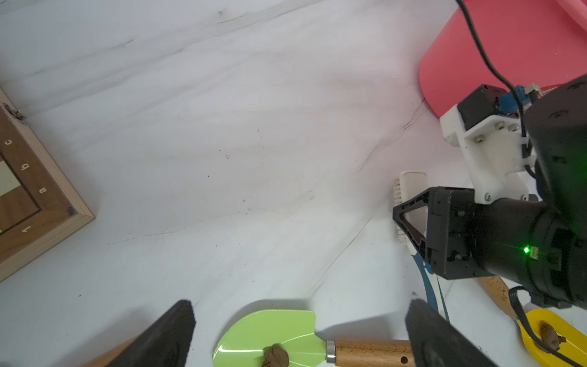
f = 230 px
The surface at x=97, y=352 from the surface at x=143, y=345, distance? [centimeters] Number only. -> 20.1
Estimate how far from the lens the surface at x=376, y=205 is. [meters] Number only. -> 0.294
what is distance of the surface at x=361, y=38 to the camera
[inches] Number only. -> 14.5
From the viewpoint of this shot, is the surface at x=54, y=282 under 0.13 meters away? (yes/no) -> No.
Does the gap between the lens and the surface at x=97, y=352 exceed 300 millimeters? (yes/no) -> No.
